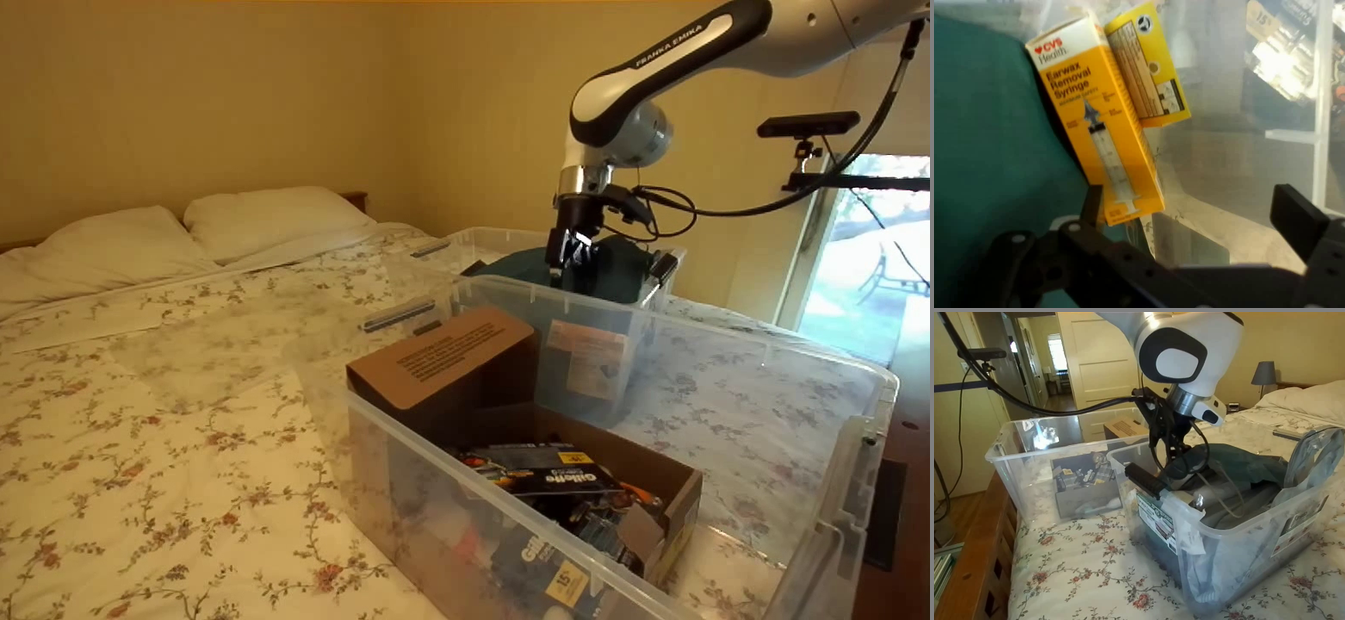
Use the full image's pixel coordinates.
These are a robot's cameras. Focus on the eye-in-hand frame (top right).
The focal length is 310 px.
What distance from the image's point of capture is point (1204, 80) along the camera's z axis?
1.227 ft

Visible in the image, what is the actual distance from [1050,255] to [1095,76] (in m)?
0.117

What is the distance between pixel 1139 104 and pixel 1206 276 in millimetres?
153

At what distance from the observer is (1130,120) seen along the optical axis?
0.649ft

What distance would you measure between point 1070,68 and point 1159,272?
14.6cm

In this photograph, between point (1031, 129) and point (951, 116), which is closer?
point (951, 116)

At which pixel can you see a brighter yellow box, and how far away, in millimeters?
(1150, 68), 207 millimeters

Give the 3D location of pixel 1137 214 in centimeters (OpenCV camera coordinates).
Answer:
(-0.1, 4.2, 21.6)

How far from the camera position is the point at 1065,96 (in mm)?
198

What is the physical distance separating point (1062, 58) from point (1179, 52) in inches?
8.37

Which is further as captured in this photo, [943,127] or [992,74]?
[992,74]

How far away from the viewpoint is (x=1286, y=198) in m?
0.147

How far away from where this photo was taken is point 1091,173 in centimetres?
21.0

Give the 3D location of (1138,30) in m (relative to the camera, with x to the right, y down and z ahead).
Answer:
(-0.001, -0.078, 0.200)

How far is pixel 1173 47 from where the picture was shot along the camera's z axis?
0.373m

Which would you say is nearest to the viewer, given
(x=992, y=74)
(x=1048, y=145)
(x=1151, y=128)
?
(x=992, y=74)

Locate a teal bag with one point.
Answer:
(953,141)

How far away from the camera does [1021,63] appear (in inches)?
7.08

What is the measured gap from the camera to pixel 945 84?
0.410ft
